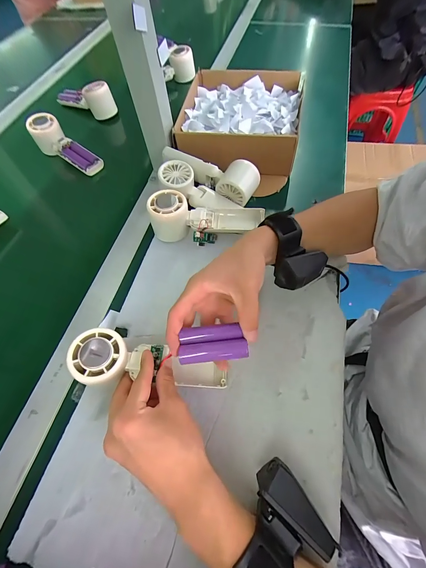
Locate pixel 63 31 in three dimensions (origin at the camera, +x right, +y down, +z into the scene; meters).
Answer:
(-0.586, -0.988, 1.025)

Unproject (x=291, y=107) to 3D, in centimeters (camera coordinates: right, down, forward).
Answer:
(13.9, -31.3, 46.4)

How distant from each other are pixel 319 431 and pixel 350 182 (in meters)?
1.05

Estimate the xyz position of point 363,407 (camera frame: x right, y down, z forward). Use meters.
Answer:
(0.204, 0.167, 0.355)

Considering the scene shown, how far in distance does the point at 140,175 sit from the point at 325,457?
0.71 meters

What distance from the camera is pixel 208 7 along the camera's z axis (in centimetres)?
105.1

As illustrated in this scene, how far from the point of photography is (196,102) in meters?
0.51

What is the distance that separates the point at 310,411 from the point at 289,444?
4.0cm

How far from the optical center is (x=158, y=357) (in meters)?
0.29

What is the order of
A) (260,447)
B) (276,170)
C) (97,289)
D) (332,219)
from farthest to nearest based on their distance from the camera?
(276,170)
(97,289)
(332,219)
(260,447)

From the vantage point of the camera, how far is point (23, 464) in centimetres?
27.6

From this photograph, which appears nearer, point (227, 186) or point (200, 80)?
point (227, 186)

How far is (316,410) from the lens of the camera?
0.28m

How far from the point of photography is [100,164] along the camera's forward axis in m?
0.49

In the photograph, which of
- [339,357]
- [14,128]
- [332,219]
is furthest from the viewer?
[14,128]

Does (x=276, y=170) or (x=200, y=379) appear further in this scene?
(x=276, y=170)

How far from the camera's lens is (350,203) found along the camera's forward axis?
33.6cm

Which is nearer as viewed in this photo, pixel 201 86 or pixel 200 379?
pixel 200 379

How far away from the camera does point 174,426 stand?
0.22 metres

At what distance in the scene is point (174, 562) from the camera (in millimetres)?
228

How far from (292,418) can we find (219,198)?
31.7 centimetres

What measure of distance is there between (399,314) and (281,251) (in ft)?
0.57

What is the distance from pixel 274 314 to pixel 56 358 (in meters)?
0.28
